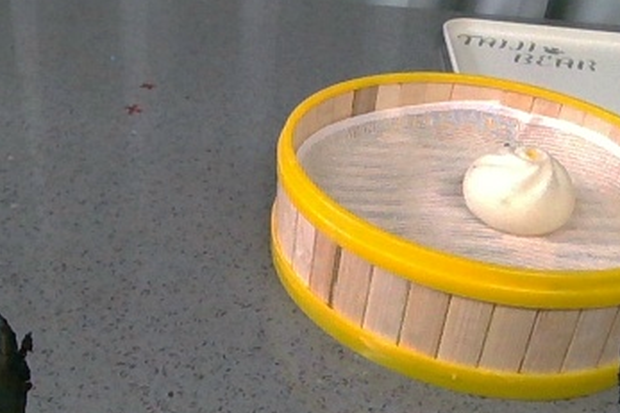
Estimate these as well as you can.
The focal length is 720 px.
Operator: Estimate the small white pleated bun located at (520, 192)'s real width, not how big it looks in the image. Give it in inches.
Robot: The real width of the small white pleated bun located at (520, 192) is roughly 2.3 inches.
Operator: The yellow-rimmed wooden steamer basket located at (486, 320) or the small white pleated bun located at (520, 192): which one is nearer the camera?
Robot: The yellow-rimmed wooden steamer basket located at (486, 320) and the small white pleated bun located at (520, 192) differ in depth, and the closer of them is the yellow-rimmed wooden steamer basket.
